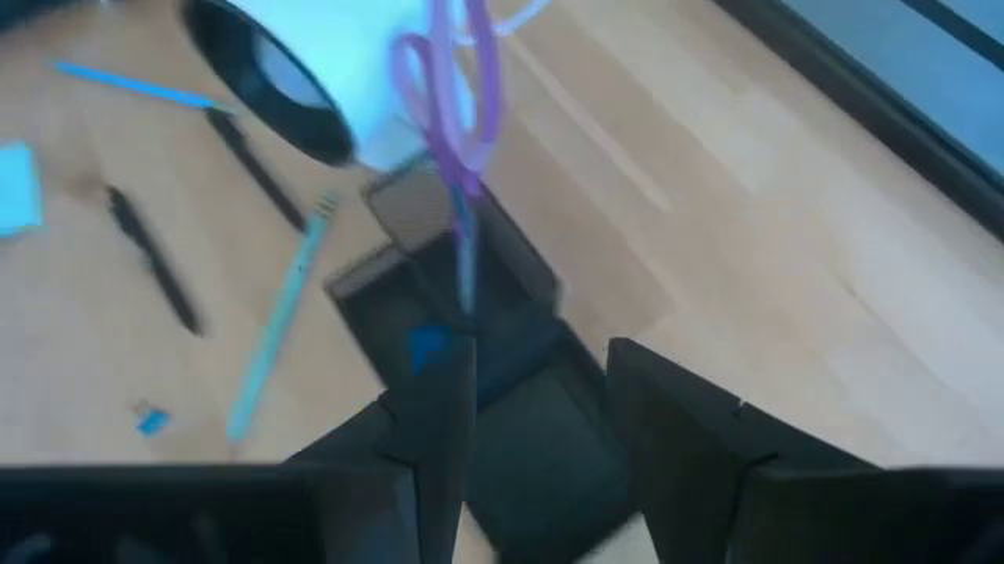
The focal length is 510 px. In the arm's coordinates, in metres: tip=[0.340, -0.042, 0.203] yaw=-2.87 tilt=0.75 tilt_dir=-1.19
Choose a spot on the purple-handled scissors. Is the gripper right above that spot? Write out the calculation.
Purple-handled scissors: at (447, 94)
Spot straight below the gripper: (553, 442)
Offset right in the picture ≈ -0.044 m
Offset up in the picture ≈ 0.148 m
Picture right, in the arm's axes = (cos(yaw), sin(yaw)) = (cos(-2.87), sin(-2.87)) = (-0.963, -0.268)
Picture up, in the arm's axes = (-sin(yaw), cos(yaw)) = (0.268, -0.963)
Move = offset right * picture right + offset up * picture up = -0.044 * (-0.963, -0.268) + 0.148 * (0.268, -0.963) = (0.082, -0.131) m
Goal = tip + move = (0.340, -0.042) + (0.082, -0.131) = (0.422, -0.173) m
Length of the move = sqrt(0.082^2 + (-0.131)^2) = 0.155 m
Lined up (within 0.02 m)? 0.155 >= 0.02, so no
